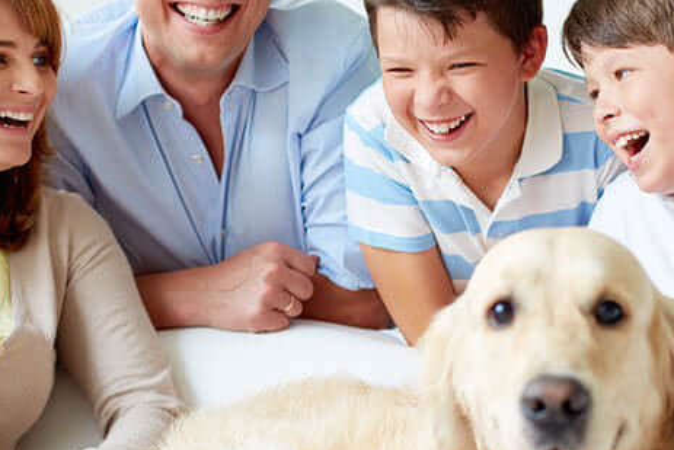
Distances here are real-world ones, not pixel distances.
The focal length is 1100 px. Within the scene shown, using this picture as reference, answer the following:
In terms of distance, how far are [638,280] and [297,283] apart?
3.59ft

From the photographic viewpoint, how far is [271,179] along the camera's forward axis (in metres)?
2.41

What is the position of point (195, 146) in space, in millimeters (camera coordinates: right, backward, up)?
(-302, -2380, 168)

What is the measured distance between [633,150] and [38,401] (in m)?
1.10

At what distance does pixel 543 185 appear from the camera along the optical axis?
208cm

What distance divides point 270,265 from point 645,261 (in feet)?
2.47

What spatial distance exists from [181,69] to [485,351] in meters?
1.38

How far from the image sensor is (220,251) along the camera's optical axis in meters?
2.48

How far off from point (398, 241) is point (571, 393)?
1.07 meters

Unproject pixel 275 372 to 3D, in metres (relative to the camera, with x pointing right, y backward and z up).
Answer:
(-0.12, -2.10, -0.28)

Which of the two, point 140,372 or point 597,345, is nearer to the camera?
point 597,345

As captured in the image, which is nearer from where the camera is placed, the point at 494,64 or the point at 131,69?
the point at 494,64

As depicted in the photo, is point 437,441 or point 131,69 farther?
point 131,69

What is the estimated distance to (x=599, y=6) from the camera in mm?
1886

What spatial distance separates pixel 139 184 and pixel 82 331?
1.51 ft

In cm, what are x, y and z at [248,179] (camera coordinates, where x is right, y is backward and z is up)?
(-19, -240, 10)

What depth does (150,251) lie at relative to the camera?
2461 mm

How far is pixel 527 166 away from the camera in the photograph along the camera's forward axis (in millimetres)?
2061

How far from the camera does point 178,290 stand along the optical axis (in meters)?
2.26

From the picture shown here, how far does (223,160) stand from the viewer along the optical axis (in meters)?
2.43

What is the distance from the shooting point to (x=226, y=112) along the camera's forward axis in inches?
94.2

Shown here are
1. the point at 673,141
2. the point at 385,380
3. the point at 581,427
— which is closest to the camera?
the point at 581,427

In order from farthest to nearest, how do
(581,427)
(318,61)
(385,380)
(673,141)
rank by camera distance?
1. (318,61)
2. (385,380)
3. (673,141)
4. (581,427)
